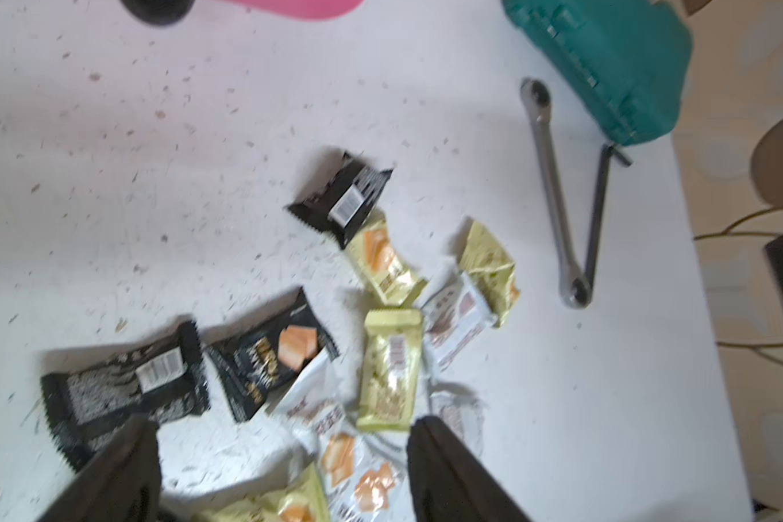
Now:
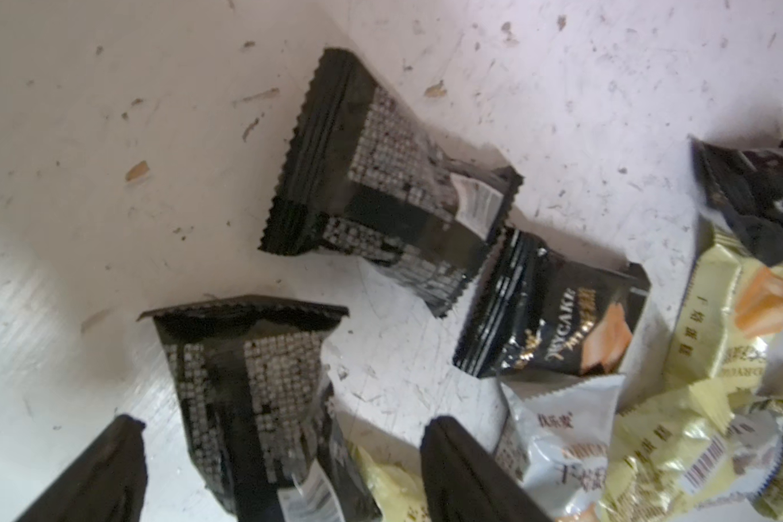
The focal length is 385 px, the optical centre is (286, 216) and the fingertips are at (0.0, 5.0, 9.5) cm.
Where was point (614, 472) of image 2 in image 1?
[368, 394]
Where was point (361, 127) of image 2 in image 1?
[71, 400]
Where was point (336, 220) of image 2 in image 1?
[88, 442]
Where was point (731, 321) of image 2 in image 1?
[369, 271]
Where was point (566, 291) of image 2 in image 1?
[249, 351]
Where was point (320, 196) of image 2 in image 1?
[74, 439]
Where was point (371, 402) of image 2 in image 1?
[203, 481]
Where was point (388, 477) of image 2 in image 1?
[224, 514]
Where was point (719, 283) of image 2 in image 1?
[352, 257]
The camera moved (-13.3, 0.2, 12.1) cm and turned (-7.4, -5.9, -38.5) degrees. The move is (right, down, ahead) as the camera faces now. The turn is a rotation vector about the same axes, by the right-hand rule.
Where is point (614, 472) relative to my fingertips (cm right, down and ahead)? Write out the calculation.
Match in image 1: (368, 394)
Lens distortion: small
Corrected for the turn = (368, 394) rotated by (7.4, 5.9, 38.5) degrees = (293, 365)
Parallax in x = 293 - 614 = -321 px
Pixels from centre = 293 - 286 = 7 px
Depth = (focal length * move right - pixels from centre * move ahead) / parallax = (385 * (-13.3) - 7 * 12.1) / (-321) = (-5120.5 - 84.7) / (-321) = -5205.2 / (-321) = 16.2 cm
Right of the camera ≈ 13.8 cm
Down from the camera ≈ 10.1 cm
Offset = (right, down, depth) - fingertips = (13.8, 10.1, 16.2) - (0.0, 5.0, 9.5) = (13.8, 5.1, 6.7) cm
Between the fingers? no
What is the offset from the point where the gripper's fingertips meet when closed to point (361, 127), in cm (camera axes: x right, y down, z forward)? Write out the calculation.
Match in image 1: (71, 400)
Lens distortion: small
Corrected for the turn = (71, 400) rotated by (7.4, 5.9, 38.5) degrees = (77, 193)
Parallax in x = 77 - 361 = -284 px
Pixels from centre = 77 - 286 = -209 px
Depth = (focal length * move right - pixels from centre * move ahead) / parallax = (385 * (-13.3) - (-209) * 12.1) / (-284) = (-5120.5 - (-2528.9)) / (-284) = -2591.6 / (-284) = 9.1 cm
Right of the camera = (x - centre x) * depth / focal length = (361 - 286) * 9.1 / 385 = 1.8 cm
Down from the camera = (y - centre y) * depth / focal length = (127 - 216) * 9.1 / 385 = -2.1 cm
Offset = (right, down, depth) - fingertips = (1.8, -2.1, 9.1) - (0.0, 5.0, 9.5) = (1.8, -7.1, -0.4) cm
Between the fingers? no
